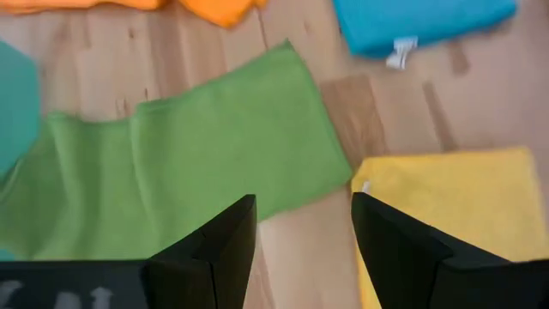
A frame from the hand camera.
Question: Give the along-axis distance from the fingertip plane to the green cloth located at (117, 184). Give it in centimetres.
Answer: 16.2 cm

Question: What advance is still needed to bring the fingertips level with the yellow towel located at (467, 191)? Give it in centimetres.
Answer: 10.9 cm

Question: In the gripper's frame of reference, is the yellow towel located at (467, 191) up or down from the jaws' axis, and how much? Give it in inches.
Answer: 1.9 in down

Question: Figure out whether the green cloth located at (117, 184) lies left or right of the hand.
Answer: left

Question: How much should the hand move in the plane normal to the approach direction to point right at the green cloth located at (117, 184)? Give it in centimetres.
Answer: 17.6 cm left; 6.8 cm down

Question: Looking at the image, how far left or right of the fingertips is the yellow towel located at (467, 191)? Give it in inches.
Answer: 5.8 in right

